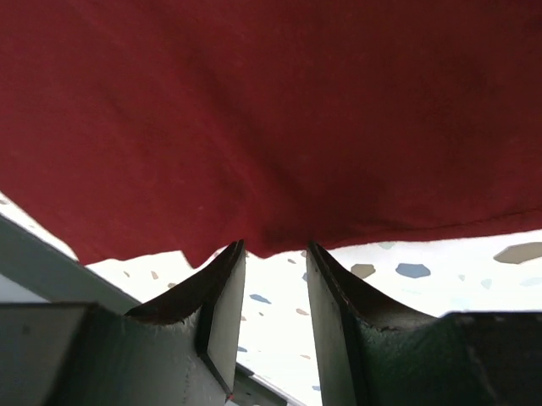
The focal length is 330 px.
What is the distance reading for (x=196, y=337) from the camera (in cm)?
6.2

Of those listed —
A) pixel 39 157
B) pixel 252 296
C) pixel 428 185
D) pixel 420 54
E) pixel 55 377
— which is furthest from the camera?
pixel 252 296

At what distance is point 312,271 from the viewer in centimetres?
12.4

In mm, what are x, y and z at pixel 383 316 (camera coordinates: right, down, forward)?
(22, 22, 68)

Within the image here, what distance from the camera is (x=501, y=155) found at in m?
0.112

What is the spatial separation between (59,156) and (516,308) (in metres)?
0.247

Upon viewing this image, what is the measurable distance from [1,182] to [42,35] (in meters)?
0.125

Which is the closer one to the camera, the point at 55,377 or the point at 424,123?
the point at 55,377

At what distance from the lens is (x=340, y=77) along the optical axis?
10.9 cm

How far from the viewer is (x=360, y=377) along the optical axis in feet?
0.198

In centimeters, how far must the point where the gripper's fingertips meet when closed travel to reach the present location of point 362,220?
4.1

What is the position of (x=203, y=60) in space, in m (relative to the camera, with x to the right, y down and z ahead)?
(-0.026, -0.052, 0.117)

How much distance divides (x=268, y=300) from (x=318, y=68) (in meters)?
0.160

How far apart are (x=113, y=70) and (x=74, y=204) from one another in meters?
0.107

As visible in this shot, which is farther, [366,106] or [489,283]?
[489,283]

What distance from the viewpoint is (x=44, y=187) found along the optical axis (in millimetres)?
199

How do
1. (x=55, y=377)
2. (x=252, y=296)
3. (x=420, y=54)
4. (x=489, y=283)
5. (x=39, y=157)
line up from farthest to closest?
(x=252, y=296), (x=39, y=157), (x=489, y=283), (x=420, y=54), (x=55, y=377)

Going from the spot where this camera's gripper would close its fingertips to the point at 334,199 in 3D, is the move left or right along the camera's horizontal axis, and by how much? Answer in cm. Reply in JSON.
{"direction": "right", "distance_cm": 2.6}

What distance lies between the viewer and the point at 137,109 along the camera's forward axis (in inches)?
5.60

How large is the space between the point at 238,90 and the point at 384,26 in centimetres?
5.4

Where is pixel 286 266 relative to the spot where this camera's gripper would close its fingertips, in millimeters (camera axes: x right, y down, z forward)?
(6, 15, 41)

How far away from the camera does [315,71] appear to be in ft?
0.359

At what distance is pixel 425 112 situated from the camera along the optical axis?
0.109m

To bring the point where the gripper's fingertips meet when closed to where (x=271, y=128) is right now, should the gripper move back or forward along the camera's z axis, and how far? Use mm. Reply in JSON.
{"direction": "back", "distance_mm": 20}

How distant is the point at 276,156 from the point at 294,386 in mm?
284

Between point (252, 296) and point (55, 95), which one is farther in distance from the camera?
point (252, 296)

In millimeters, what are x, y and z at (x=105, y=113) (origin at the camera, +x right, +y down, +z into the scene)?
(-77, -43, 148)
